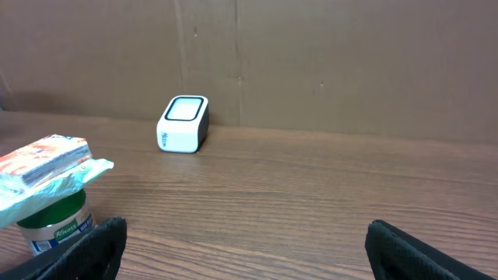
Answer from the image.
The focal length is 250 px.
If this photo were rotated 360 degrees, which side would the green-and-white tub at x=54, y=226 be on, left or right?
left
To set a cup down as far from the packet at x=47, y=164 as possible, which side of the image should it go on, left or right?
right
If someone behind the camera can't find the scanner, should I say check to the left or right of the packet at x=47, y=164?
right
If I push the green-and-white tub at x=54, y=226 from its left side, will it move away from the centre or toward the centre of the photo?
toward the centre
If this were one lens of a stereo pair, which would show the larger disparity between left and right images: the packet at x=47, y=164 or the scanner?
the packet
